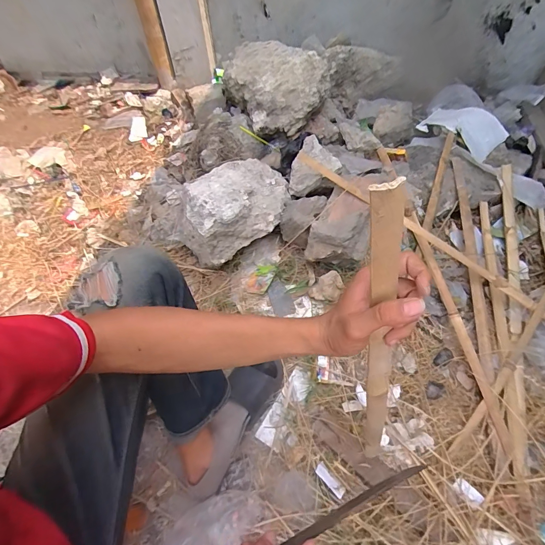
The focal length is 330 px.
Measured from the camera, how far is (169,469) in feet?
2.450

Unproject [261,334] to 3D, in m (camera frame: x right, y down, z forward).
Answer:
(-0.012, 0.068, 0.363)

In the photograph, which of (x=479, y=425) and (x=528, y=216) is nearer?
(x=479, y=425)

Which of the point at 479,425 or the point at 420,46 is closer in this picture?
the point at 479,425

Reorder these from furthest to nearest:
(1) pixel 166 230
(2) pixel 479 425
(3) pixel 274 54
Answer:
(3) pixel 274 54
(1) pixel 166 230
(2) pixel 479 425

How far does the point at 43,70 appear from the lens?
148.9 cm

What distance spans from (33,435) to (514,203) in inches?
50.91

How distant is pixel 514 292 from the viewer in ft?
2.698

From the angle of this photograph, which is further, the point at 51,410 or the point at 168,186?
the point at 168,186

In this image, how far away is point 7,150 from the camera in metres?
1.280

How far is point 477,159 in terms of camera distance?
3.758 feet

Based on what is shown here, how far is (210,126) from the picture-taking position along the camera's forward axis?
1192mm

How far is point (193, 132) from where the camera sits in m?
1.285

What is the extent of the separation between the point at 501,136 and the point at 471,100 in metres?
0.176

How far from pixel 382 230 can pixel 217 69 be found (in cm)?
149.2

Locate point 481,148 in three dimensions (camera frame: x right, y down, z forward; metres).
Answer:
(0.723, -0.431, 1.159)

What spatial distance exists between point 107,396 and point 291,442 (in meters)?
0.447

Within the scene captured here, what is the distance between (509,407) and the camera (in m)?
0.725

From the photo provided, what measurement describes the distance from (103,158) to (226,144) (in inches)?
19.99

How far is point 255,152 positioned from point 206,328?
37.56 inches

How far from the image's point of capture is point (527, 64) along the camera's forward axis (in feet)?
4.110

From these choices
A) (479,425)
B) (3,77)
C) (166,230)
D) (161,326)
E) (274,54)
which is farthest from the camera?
(3,77)

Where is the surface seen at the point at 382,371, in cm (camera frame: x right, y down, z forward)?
(13.3, 12.0, 40.4)
